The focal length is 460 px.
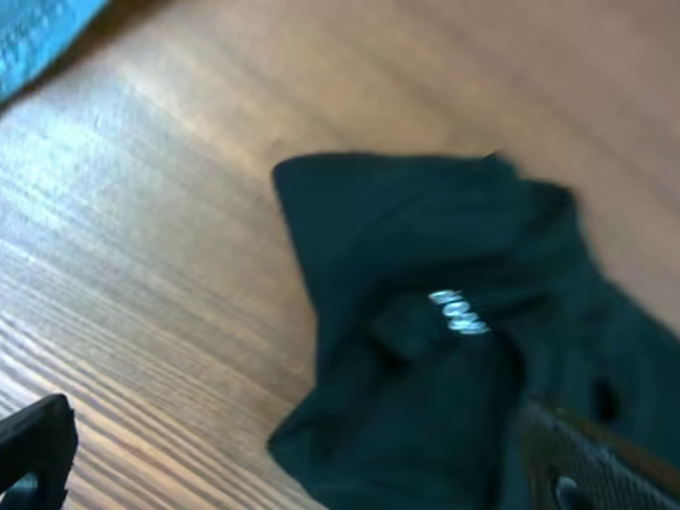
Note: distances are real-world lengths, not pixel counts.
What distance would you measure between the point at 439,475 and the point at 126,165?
225 millimetres

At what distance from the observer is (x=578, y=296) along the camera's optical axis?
0.929ft

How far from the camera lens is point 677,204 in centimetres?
32.5

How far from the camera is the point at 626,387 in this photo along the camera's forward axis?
28.6 centimetres

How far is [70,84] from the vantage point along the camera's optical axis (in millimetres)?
217

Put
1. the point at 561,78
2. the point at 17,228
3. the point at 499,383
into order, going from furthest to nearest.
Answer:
1. the point at 561,78
2. the point at 499,383
3. the point at 17,228

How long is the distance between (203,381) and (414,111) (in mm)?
191

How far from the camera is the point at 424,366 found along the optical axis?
249mm

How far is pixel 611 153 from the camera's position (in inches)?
12.28

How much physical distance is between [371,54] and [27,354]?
24.0 cm

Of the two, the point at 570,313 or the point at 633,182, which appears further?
the point at 633,182

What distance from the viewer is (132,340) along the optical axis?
21.7cm

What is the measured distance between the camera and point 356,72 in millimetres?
264

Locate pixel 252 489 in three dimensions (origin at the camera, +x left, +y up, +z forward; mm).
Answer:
(44, -119, 228)

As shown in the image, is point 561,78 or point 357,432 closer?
point 357,432

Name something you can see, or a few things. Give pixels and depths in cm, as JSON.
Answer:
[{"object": "white lettering", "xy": [458, 312], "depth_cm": 25.8}]

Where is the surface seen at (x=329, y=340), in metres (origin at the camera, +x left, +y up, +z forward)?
(0.006, -0.045, 0.243)

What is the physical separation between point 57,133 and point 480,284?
0.236 m
